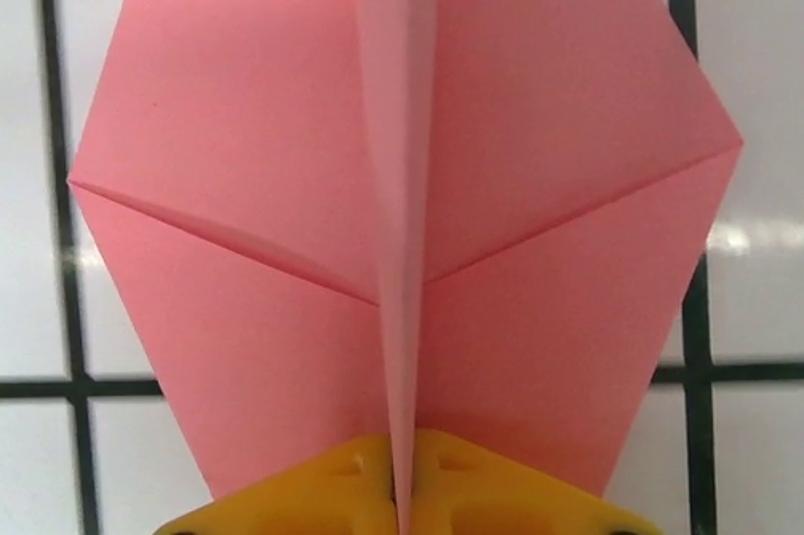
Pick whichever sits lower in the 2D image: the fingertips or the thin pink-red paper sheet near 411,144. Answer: the fingertips
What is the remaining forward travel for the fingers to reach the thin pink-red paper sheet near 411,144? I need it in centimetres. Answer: 2.2 centimetres
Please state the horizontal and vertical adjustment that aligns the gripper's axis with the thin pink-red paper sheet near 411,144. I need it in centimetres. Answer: right: 0.1 centimetres, up: 4.2 centimetres
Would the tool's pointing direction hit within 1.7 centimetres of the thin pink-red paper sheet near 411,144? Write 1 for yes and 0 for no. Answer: 0
